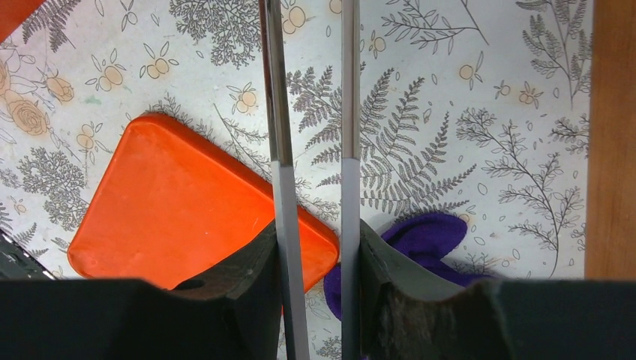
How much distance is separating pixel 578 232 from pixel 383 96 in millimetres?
179

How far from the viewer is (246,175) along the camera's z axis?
0.24 meters

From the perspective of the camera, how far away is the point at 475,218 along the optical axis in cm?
24.1

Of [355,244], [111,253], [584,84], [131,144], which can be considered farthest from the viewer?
[111,253]

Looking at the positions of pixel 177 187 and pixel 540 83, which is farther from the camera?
pixel 177 187

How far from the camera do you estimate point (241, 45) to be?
0.665 feet

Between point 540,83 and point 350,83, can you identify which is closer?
point 350,83

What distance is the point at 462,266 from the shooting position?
26.1 centimetres

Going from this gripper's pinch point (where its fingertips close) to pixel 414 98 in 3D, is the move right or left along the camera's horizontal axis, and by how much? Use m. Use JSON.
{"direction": "right", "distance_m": 0.061}

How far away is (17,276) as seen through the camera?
12.36 inches

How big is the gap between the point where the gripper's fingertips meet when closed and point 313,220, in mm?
102

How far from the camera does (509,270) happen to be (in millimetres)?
258

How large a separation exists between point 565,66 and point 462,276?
15.7 cm

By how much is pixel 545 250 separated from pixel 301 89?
220mm

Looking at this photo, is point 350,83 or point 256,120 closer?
point 350,83

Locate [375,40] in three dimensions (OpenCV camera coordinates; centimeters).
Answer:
(3.3, -8.6, 19.5)

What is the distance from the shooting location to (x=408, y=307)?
0.161ft

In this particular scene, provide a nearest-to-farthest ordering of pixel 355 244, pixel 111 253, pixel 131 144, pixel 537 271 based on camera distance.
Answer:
pixel 355 244, pixel 131 144, pixel 537 271, pixel 111 253

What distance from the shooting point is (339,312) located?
276 millimetres

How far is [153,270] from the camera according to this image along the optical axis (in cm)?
28.7

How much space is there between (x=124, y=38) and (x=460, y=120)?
8.81 inches

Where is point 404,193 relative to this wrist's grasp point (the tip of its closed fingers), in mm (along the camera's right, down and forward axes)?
(62, -11, 88)

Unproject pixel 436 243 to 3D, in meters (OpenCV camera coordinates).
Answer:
(0.087, 0.045, 0.242)

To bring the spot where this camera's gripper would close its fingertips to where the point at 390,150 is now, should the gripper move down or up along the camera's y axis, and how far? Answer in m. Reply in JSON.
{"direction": "up", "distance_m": 0.041}

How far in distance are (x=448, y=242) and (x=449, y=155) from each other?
0.222 ft

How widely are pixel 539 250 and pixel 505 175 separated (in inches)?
2.90

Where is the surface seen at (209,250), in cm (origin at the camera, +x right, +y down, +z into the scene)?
(-9.4, 5.6, 27.2)
